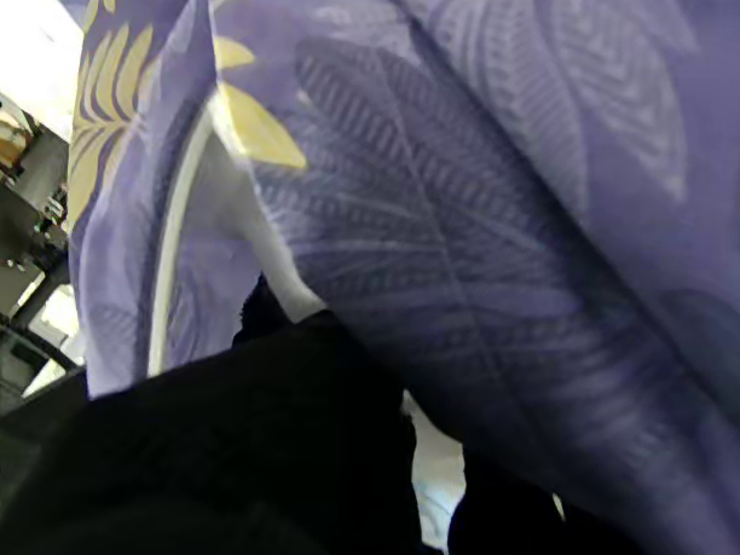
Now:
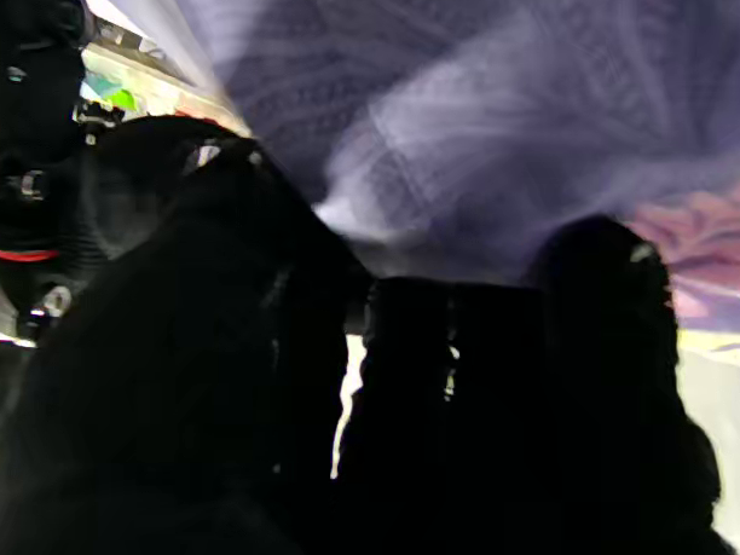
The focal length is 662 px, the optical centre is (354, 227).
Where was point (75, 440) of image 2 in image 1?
on the gripper
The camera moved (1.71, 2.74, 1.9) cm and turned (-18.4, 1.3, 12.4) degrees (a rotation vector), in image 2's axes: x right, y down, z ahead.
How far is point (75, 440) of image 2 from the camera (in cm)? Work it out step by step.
Match in image 1: it moves with the camera, so can't triangulate
Depth by eye ≈ 6.3 cm
